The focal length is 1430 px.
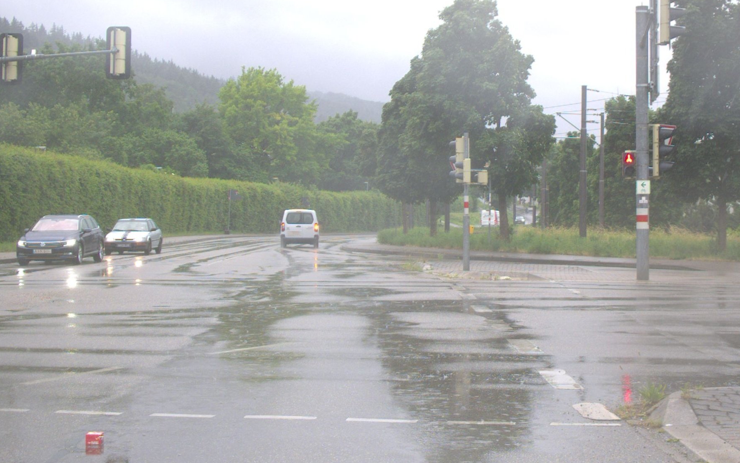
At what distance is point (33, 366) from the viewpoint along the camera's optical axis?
13.6 meters

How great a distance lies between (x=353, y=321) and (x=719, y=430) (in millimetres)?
9885

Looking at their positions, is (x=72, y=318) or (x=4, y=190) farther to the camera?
(x=4, y=190)

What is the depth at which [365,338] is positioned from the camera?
16.7 meters

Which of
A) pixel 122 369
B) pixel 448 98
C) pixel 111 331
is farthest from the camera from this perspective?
pixel 448 98

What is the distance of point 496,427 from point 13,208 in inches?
1843

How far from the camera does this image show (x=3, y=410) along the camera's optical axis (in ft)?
34.7

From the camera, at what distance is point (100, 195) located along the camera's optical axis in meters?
69.2

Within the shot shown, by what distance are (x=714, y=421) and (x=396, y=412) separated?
2.27 metres

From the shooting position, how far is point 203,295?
24473 mm

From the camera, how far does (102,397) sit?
11.4 m

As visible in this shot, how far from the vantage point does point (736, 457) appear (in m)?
8.63

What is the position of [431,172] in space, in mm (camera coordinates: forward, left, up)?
(63355, -2745, 2583)

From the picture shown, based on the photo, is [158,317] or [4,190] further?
[4,190]

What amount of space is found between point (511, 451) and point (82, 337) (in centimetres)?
880

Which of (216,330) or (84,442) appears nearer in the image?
(84,442)

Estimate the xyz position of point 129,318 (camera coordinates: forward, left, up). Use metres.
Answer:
(19.29, 3.24, -1.16)

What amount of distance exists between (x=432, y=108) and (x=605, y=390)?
4134 cm

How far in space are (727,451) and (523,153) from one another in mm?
43202

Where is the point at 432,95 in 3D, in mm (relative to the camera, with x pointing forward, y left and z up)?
(53023, -2329, 5010)

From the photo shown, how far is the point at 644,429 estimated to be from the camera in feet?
32.2

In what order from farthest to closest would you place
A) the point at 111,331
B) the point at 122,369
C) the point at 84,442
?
the point at 111,331
the point at 122,369
the point at 84,442

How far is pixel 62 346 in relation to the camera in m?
15.5
